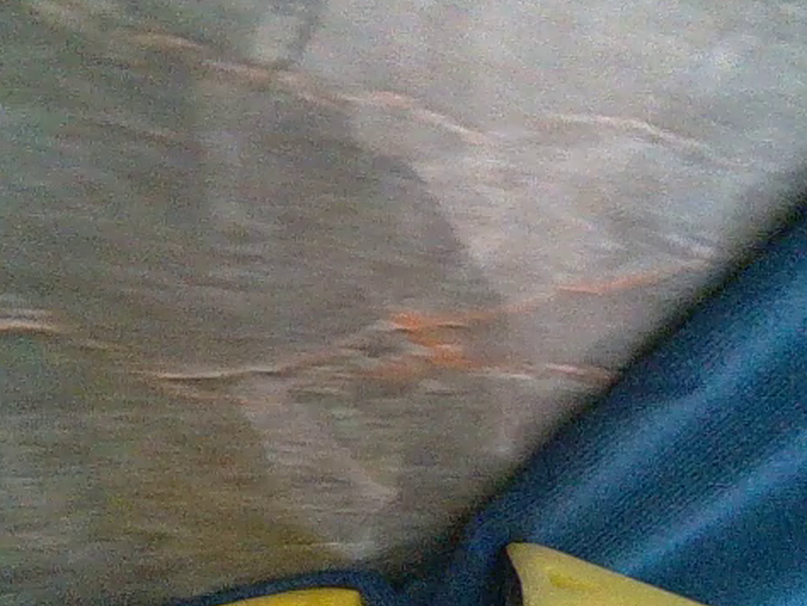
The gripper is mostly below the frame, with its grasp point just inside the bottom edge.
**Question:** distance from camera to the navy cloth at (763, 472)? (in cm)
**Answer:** 9.3

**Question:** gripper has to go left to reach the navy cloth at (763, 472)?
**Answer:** No

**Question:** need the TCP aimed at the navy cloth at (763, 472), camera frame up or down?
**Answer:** up

